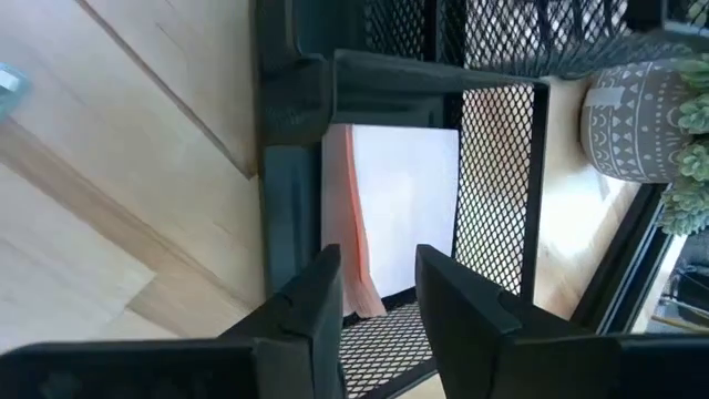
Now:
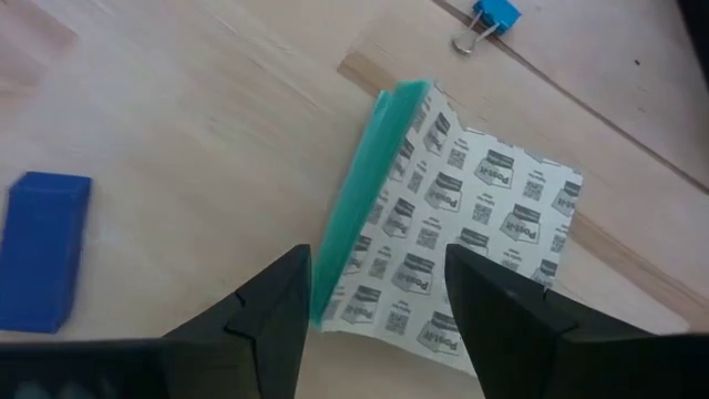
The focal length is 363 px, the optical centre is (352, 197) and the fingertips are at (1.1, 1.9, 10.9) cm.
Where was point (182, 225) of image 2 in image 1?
out of view
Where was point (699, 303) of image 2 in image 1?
[168, 249]
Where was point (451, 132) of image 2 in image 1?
out of view
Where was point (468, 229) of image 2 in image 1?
out of view
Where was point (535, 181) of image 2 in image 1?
out of view
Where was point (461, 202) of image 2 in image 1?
out of view
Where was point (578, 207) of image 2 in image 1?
[18, 118]
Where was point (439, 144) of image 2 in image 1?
out of view
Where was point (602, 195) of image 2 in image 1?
[54, 107]
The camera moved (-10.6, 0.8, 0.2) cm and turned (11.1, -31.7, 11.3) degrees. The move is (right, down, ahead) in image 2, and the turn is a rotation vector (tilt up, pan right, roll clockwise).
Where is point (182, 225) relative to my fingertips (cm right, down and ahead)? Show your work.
In image 1: out of view, so can't triangulate
Depth by eye: about 12.2 cm
Right of the camera = (x - centre x) * depth / focal length = (182 - 352) * 12.2 / 363 = -5.7 cm
Down from the camera = (y - centre y) * depth / focal length = (225 - 197) * 12.2 / 363 = 0.9 cm
From the fingertips = (right, down, depth) - fingertips = (-5.7, 0.9, 12.2) - (1.1, 1.9, 10.9) = (-6.8, -1.0, 1.3) cm
Would the fingertips close on that exact spot? no
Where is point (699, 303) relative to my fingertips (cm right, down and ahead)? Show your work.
In image 1: (168, 249)
Lens distortion: small
Corrected for the turn = (168, 249) rotated by (-11.1, 31.7, -11.3) degrees = (398, 330)
Shift in x = 398 - 699 = -301 px
Pixels from centre = 398 - 352 = 46 px
Depth = (focal length * move right - pixels from centre * move ahead) / shift = (363 * (-10.6) - 46 * 0.2) / (-301) = (-3847.8 - 9.2) / (-301) = -3857 / (-301) = 12.8 cm
Right of the camera: about 12.4 cm
Down from the camera: about 3.8 cm
From the fingertips = (right, down, depth) - fingertips = (12.4, 3.8, 12.8) - (1.1, 1.9, 10.9) = (11.3, 1.9, 1.9) cm
Would the fingertips close on that exact spot? no
